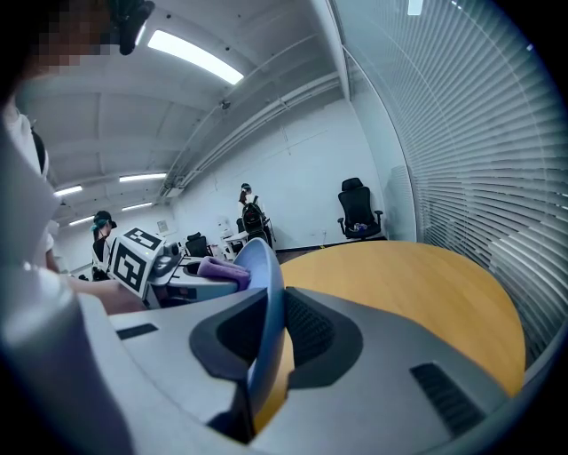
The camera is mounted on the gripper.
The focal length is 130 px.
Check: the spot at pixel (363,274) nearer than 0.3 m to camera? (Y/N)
N.

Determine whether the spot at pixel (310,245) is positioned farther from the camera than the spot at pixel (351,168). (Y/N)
Y.

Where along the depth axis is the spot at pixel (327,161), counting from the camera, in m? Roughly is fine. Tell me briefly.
2.3 m.

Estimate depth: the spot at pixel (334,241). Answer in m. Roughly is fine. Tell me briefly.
2.6 m or so.

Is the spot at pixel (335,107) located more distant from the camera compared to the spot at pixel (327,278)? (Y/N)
Y.

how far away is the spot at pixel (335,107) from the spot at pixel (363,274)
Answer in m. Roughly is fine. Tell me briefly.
That's roughly 2.8 m.

